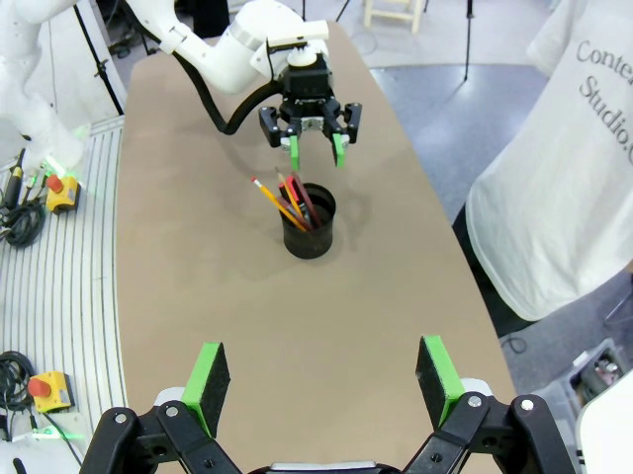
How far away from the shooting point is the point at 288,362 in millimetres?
513

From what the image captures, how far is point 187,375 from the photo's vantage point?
0.500 meters

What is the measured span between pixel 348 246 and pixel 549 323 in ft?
4.683

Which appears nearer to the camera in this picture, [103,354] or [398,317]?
[398,317]

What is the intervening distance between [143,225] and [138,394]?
30.4 centimetres

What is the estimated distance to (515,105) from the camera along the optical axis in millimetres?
2152

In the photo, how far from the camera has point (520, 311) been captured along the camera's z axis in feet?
2.138

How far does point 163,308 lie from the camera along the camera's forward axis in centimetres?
54.6

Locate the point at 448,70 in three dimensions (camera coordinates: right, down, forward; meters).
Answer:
(0.952, -1.265, 2.281)

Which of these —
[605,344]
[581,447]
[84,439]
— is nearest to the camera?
[581,447]

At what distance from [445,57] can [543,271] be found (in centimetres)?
238.6

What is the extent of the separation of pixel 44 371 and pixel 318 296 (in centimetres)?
64.9

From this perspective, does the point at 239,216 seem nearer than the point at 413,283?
No

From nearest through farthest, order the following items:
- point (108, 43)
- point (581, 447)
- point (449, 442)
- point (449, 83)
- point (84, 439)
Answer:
point (449, 442)
point (581, 447)
point (84, 439)
point (449, 83)
point (108, 43)

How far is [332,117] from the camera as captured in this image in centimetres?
47.0

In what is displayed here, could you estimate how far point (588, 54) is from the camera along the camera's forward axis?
0.348 metres

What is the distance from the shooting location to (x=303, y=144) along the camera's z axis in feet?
2.280

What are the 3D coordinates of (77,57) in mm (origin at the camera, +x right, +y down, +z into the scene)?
(-1286, -1003, 1431)

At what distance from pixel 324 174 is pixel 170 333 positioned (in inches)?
15.42

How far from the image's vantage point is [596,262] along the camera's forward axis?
1.499 feet

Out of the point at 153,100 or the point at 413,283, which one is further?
the point at 153,100

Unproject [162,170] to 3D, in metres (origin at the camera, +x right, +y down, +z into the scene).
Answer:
(-0.311, -0.150, 0.669)

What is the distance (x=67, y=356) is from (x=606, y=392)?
109.4 cm
